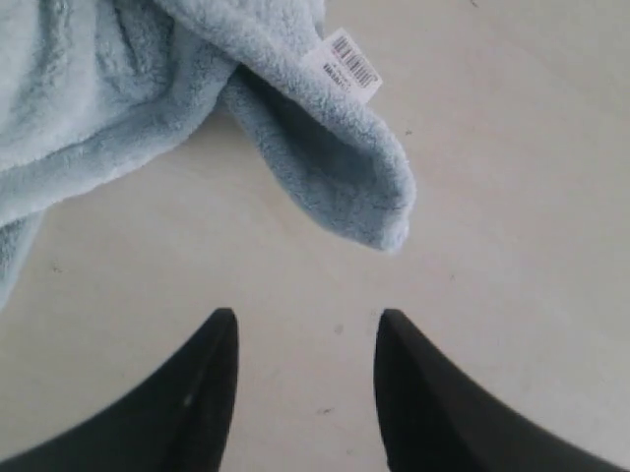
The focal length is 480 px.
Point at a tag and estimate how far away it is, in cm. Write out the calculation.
Position in the image: (340, 59)
Edges: (321, 44), (372, 95)
Size in the image = √((372 - 321)² + (95 - 44)²) = 72 px
Actual size ≈ 2.9 cm
Depth = focal length · actual size / size in the image = 480 · 2.9 / 72 = 19.3 cm
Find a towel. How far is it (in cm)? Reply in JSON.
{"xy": [110, 81], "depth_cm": 18.9}
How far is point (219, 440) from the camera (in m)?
0.10
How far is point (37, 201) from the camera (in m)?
0.19
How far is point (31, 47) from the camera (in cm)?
16.3
